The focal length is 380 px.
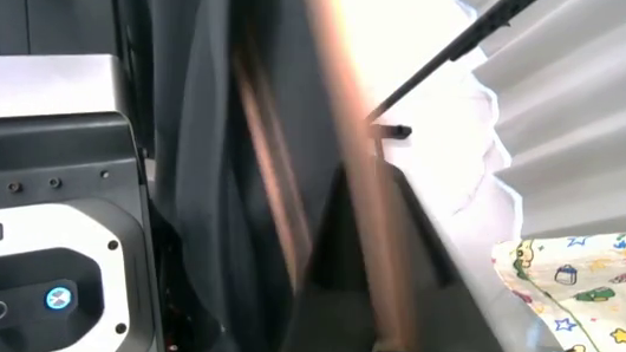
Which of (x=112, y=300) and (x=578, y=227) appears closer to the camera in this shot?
(x=112, y=300)

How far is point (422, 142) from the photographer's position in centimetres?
130.3

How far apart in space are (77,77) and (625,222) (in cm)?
129.4

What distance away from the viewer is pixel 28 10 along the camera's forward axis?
0.307m

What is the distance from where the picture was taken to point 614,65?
1.039 meters

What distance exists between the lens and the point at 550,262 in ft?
1.445

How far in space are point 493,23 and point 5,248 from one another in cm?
77.8

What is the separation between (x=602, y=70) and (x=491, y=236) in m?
0.616

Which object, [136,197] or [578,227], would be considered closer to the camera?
[136,197]

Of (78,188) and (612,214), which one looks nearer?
(78,188)

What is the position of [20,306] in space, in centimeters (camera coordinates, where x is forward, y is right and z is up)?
(28.7, -21.4, -9.6)

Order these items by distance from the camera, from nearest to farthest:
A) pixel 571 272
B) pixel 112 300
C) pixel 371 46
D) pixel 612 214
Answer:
pixel 112 300 → pixel 571 272 → pixel 612 214 → pixel 371 46

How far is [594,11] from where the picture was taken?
1.085m

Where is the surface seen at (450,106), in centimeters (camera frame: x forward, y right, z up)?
(139.3, 51.3, 25.9)

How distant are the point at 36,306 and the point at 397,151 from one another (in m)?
1.095

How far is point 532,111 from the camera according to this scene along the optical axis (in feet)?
4.225

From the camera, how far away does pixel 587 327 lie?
499 millimetres

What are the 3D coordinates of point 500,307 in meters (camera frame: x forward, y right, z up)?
(1.237, 0.630, -0.443)

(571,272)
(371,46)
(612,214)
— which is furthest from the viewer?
(371,46)

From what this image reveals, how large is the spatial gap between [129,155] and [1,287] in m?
0.129

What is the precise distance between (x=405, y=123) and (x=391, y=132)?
0.093m

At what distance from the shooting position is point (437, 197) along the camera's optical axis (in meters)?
1.264

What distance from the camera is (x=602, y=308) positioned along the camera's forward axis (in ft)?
1.552
